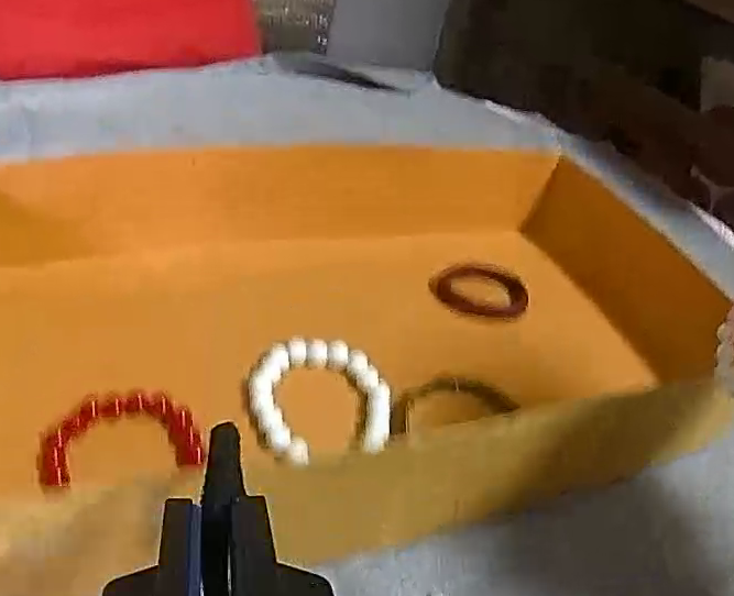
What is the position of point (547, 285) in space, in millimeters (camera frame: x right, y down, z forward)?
(112, -9, 407)

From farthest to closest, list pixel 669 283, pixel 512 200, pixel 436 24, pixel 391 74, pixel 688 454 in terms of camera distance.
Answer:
pixel 436 24 → pixel 391 74 → pixel 512 200 → pixel 669 283 → pixel 688 454

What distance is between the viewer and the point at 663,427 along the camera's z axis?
10.90 inches

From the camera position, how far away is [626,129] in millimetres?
952

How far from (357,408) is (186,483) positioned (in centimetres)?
12.0

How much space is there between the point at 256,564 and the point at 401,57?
1.14m

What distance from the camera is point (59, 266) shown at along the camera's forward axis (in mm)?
324

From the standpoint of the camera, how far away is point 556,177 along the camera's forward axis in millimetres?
439

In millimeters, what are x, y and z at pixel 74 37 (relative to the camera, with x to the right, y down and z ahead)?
(-298, -286, 636)

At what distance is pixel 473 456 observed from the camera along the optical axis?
0.713ft

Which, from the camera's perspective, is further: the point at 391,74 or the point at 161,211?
the point at 391,74

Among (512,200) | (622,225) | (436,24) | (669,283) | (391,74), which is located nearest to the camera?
(669,283)

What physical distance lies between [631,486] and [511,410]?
0.228 feet

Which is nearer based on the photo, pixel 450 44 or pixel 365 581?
pixel 365 581

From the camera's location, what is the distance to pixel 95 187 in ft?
1.02

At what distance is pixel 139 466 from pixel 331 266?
0.17 m

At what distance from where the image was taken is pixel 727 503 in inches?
11.72

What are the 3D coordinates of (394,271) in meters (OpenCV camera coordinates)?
(0.016, -0.015, 0.382)

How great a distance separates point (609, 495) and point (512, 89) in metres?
0.99

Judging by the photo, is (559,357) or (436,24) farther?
(436,24)

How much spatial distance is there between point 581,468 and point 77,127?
0.43 metres

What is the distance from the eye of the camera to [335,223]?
0.39 meters

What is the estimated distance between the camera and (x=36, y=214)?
306 mm
